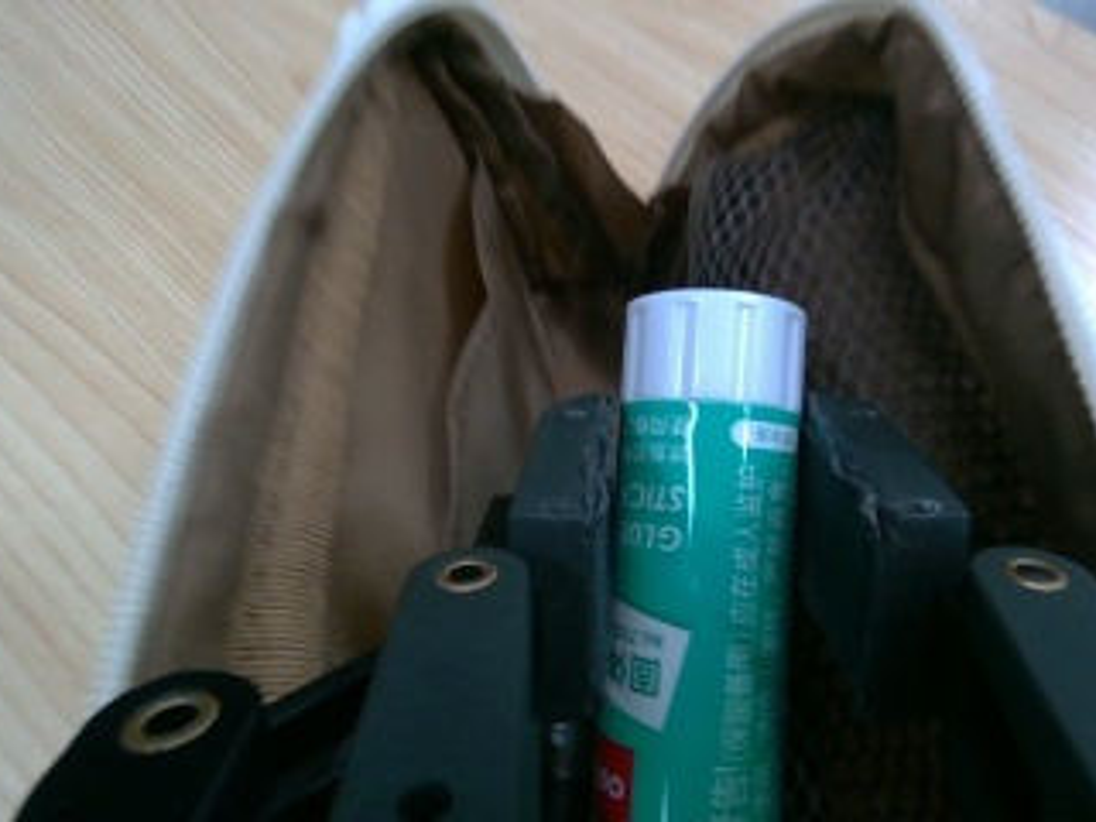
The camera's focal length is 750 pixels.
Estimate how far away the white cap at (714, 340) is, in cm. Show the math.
Real size ~ 1.3 cm
Opposite edges: (711, 397), (718, 288)
Size in pixels = sqrt((718 - 711)**2 + (397 - 288)**2) = 109 px
Distance from the camera = focal length * real size / size in pixels = 750 * 1.3 / 109 = 8.9 cm
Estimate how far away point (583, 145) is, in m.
0.15
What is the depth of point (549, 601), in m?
0.07
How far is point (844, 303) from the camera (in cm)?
11.6
